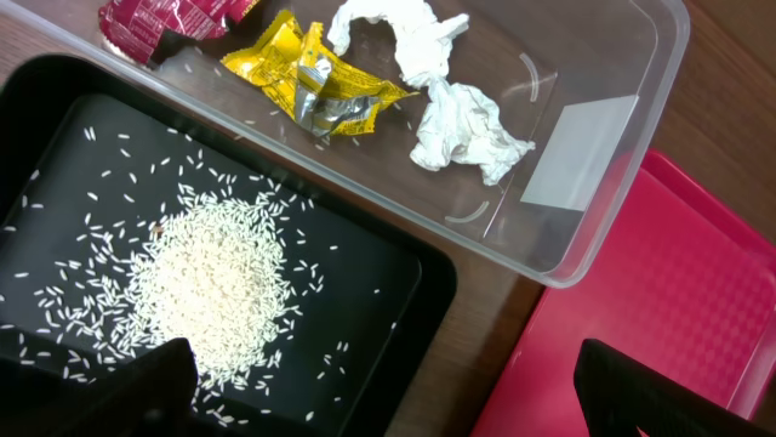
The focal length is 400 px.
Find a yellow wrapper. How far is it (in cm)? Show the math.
Pixel: (330, 95)
Opposite edges: (262, 36), (374, 123)
Span in pixels = √((374 − 262)² + (123 − 36)²) = 142 px
Physical span ≈ 8.8 cm
Depth = focal length × physical span ÷ span in pixels = 400 × 8.8 ÷ 142 = 24.8 cm
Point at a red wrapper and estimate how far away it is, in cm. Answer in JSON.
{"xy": [136, 20], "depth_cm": 21.4}
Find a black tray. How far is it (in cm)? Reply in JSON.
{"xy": [63, 97], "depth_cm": 22.0}
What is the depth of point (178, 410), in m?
0.088
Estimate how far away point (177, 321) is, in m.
0.252
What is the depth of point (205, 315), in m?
0.256
